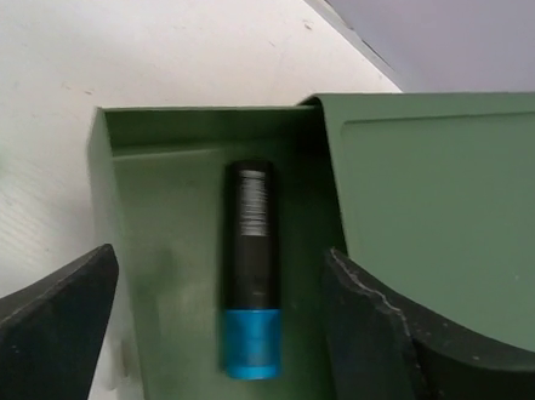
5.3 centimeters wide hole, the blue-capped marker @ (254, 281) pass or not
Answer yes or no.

Yes

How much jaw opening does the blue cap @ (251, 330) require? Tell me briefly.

The width across the blue cap @ (251, 330) works out to 2.6 centimeters.

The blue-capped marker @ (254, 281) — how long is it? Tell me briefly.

The length of the blue-capped marker @ (254, 281) is about 10.7 centimeters.

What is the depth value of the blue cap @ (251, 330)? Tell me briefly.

Seen from the camera, the blue cap @ (251, 330) lies at a depth of 22.8 centimeters.

